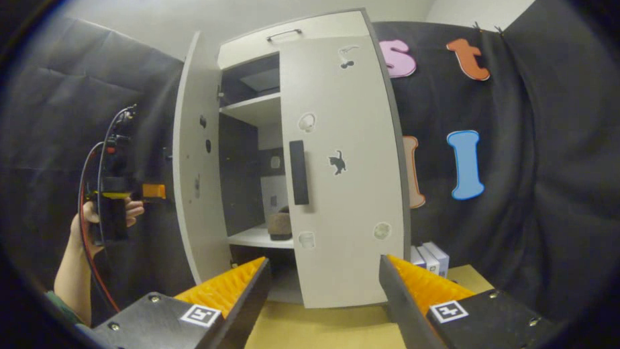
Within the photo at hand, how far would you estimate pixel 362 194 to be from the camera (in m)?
0.478

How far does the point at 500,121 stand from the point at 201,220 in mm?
1197

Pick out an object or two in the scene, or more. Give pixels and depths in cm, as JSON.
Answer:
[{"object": "brown shoe", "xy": [279, 225], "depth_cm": 58.1}, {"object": "white shoe cabinet", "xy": [294, 39], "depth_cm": 54.3}]

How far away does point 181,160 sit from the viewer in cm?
40.9

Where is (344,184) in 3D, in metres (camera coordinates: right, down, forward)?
(0.079, 0.025, 0.485)

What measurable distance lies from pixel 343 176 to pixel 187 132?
15.04 inches

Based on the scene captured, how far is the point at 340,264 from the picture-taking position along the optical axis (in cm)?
48.6

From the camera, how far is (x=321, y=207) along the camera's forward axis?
494mm

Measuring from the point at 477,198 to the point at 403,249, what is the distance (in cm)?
56.2

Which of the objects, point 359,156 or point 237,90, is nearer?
point 359,156

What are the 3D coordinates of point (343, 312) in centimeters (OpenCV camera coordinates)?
(10.1, 50.8, 55.7)

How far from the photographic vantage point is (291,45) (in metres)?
0.531

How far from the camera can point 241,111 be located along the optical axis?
0.653m

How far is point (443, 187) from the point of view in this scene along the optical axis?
29.92 inches

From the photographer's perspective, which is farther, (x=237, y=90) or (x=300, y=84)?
(x=237, y=90)

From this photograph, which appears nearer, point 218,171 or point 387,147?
point 387,147

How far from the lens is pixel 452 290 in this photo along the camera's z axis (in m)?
0.079

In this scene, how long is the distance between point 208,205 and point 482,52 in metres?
1.370
